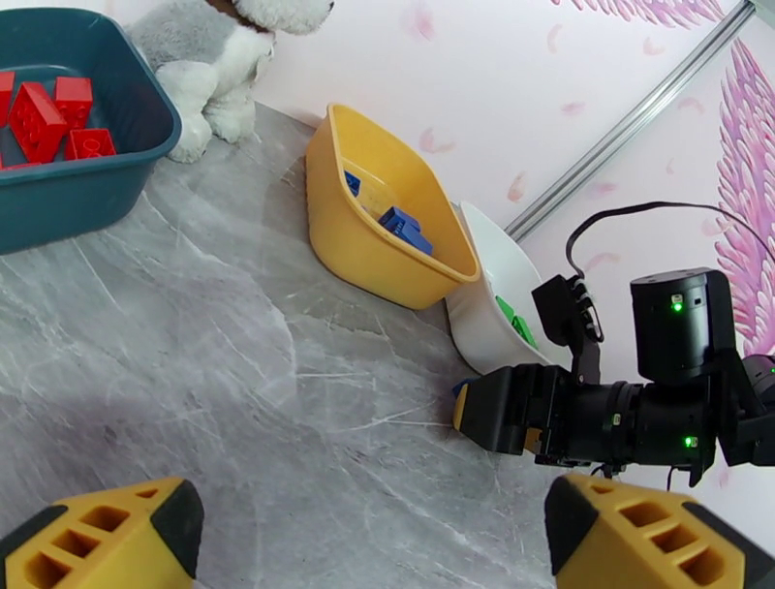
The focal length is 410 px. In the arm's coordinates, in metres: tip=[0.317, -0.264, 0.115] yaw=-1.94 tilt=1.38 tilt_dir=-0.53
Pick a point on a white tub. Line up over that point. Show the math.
White tub: pixel (488, 342)
Where the gripper would land: (226, 554)
Gap right in the picture: about 0.186 m
Gap up in the picture: about 0.210 m
Picture right, in the arm's axes = (cos(yaw), sin(yaw)) = (cos(-1.94), sin(-1.94)) = (-0.361, -0.933)
Picture up, in the arm's axes = (-sin(yaw), cos(yaw)) = (0.933, -0.361)
Move = gap right * picture right + gap up * picture up = 0.186 * (-0.361, -0.933) + 0.210 * (0.933, -0.361) = (0.129, -0.249) m
Goal = tip + move = (0.317, -0.264) + (0.129, -0.249) = (0.446, -0.513) m
Distance to move = sqrt(0.129^2 + (-0.249)^2) = 0.280 m
Lined up to begin with (within 0.02 m)? 0.280 >= 0.02, so no
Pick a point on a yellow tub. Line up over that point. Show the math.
Yellow tub: pixel (367, 256)
Where the gripper would land: (226, 554)
Gap right in the picture: about 0.046 m
Gap up in the picture: about 0.219 m
Picture right, in the arm's axes = (cos(yaw), sin(yaw)) = (cos(-1.94), sin(-1.94)) = (-0.361, -0.933)
Picture up, in the arm's axes = (-sin(yaw), cos(yaw)) = (0.933, -0.361)
Move = gap right * picture right + gap up * picture up = 0.046 * (-0.361, -0.933) + 0.219 * (0.933, -0.361) = (0.188, -0.122) m
Goal = tip + move = (0.317, -0.264) + (0.188, -0.122) = (0.505, -0.386) m
Distance to move = sqrt(0.188^2 + (-0.122)^2) = 0.224 m
Lined up to begin with (within 0.02 m)? 0.224 >= 0.02, so no
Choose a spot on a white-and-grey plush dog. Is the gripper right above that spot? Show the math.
White-and-grey plush dog: pixel (208, 49)
Where the gripper would land: (226, 554)
Gap right in the picture: about -0.147 m
Gap up in the picture: about 0.267 m
Picture right, in the arm's axes = (cos(yaw), sin(yaw)) = (cos(-1.94), sin(-1.94)) = (-0.361, -0.933)
Picture up, in the arm's axes = (-sin(yaw), cos(yaw)) = (0.933, -0.361)
Move = gap right * picture right + gap up * picture up = -0.147 * (-0.361, -0.933) + 0.267 * (0.933, -0.361) = (0.302, 0.041) m
Goal = tip + move = (0.317, -0.264) + (0.302, 0.041) = (0.619, -0.223) m
Distance to move = sqrt(0.302^2 + 0.041^2) = 0.305 m
Lined up (within 0.02 m)? 0.305 >= 0.02, so no
